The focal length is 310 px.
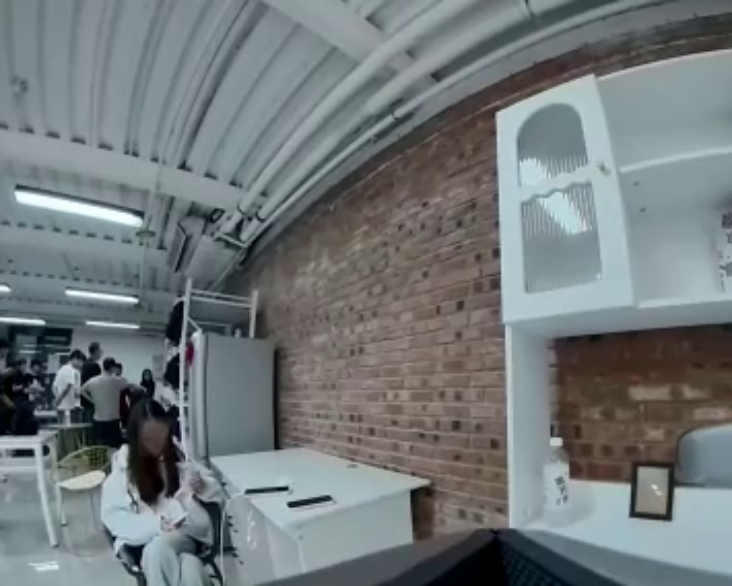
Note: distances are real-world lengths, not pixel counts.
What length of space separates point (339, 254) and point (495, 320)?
1147 millimetres

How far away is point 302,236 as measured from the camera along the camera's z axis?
243.0 cm

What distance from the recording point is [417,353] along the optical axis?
1245mm

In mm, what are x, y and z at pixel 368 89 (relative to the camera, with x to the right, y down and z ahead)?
(-50, -1053, 1608)

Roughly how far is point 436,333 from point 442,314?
7.7cm

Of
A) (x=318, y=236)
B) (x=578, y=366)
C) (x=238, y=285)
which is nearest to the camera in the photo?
(x=578, y=366)

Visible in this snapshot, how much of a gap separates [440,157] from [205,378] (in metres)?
1.876

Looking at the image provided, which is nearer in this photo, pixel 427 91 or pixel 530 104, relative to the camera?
pixel 530 104

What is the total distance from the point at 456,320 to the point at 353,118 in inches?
47.52

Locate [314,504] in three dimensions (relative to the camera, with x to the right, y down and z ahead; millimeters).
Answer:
(-203, 631, 862)

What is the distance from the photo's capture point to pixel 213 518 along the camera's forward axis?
126.7 centimetres

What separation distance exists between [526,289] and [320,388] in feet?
4.819

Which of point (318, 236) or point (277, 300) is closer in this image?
point (318, 236)

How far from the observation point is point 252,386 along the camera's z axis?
216.5cm

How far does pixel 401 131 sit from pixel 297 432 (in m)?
1.894

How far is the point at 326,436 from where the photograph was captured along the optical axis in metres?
1.696

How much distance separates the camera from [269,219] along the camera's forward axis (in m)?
2.582

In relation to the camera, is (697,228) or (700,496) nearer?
(700,496)

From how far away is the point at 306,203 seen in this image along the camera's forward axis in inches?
97.95

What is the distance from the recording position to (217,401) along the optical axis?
2.020 meters

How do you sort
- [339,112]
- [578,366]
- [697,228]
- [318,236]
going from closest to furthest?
1. [697,228]
2. [578,366]
3. [339,112]
4. [318,236]

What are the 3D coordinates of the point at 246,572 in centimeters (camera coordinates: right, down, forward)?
(-76.4, 136.4, 129.0)

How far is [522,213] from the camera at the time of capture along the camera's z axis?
66.2 centimetres
